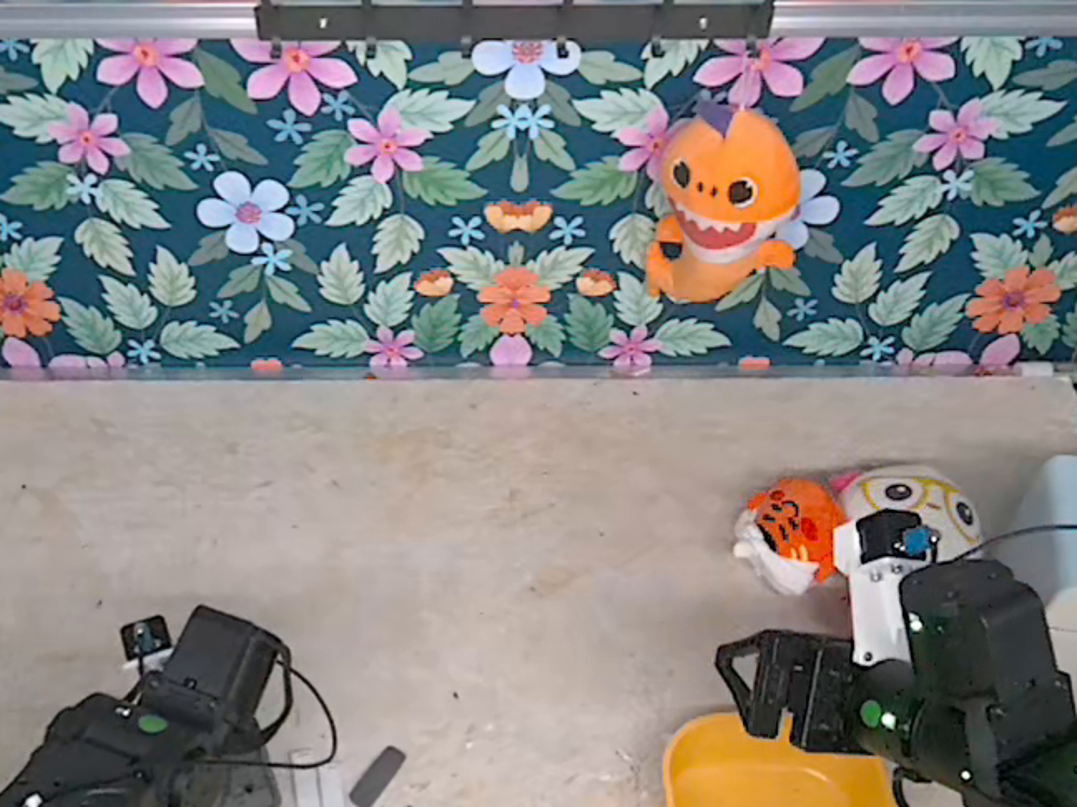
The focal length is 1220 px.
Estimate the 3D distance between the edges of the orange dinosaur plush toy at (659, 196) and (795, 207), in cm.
10.9
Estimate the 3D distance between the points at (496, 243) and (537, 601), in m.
0.34
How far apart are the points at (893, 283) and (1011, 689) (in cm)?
68.0
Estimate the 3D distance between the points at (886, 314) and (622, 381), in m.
0.27
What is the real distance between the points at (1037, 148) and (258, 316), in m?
0.74
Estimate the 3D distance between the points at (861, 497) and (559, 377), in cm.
34.7
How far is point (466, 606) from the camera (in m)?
1.05
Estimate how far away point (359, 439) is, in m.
1.19
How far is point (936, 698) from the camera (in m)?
0.63
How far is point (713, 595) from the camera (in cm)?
105.8
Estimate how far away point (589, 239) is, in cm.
114.8
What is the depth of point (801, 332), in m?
1.24
